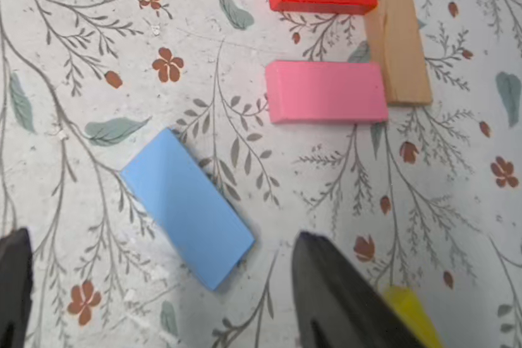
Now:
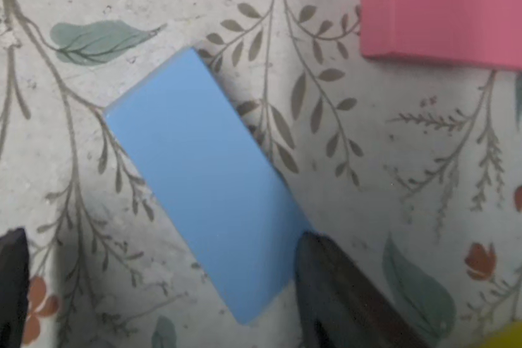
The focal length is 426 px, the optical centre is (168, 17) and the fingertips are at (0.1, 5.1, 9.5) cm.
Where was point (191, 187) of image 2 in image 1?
[177, 215]
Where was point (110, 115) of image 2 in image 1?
[123, 175]
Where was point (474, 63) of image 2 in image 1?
[336, 120]
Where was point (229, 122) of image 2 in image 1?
[195, 172]
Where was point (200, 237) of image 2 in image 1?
[185, 247]
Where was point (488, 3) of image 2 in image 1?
[336, 84]
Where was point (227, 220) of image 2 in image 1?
[200, 234]
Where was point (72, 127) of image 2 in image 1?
[102, 185]
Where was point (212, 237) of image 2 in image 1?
[192, 246]
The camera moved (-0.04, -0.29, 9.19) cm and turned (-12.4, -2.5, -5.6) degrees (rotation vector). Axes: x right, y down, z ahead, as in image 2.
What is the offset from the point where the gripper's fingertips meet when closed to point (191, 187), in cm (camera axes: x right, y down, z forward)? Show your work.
Same point in image 1: (177, 215)
Lens distortion: small, but non-square pixels can throw off triangulation
Depth by eye ≈ 10.5 cm
Right of the camera ≈ 0.6 cm
Down from the camera ≈ 3.9 cm
From the fingertips = (right, down, depth) - fingertips = (0.6, 3.9, 10.5) - (0.1, 5.1, 9.5) = (0.5, -1.2, 1.0) cm
Between the fingers? maybe
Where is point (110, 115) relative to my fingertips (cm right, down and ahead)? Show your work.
Same point in image 1: (123, 175)
Lens distortion: small, but non-square pixels can throw off triangulation
Depth by eye ≈ 10.6 cm
Right of the camera = (x - centre x) * depth / focal length = (110 - 168) * 10.6 / 426 = -1.4 cm
Down from the camera = (y - centre y) * depth / focal length = (115 - 17) * 10.6 / 426 = 2.4 cm
From the fingertips = (right, down, depth) - fingertips = (-1.4, 2.4, 10.6) - (0.1, 5.1, 9.5) = (-1.5, -2.7, 1.1) cm
Between the fingers? no
